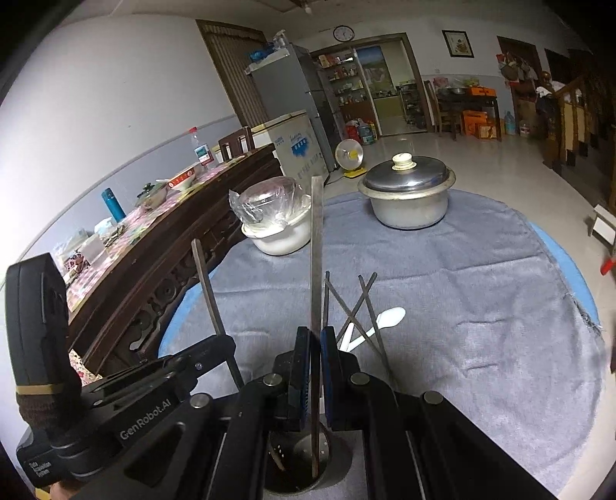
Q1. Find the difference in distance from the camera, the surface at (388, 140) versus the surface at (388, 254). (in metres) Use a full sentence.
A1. The surface at (388, 140) sits deeper in the scene than the surface at (388, 254), by 3.12 metres.

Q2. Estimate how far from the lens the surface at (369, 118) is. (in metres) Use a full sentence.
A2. From where the picture was taken, the surface at (369, 118) is about 3.69 metres away.

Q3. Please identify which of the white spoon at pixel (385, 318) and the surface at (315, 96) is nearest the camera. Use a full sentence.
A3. Depth-wise, of the white spoon at pixel (385, 318) and the surface at (315, 96), the nearer is the white spoon at pixel (385, 318).

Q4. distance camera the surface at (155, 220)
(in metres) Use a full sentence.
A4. The depth of the surface at (155, 220) is 0.51 metres.

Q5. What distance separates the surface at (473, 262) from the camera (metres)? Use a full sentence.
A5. From where the picture was taken, the surface at (473, 262) is about 0.35 metres away.

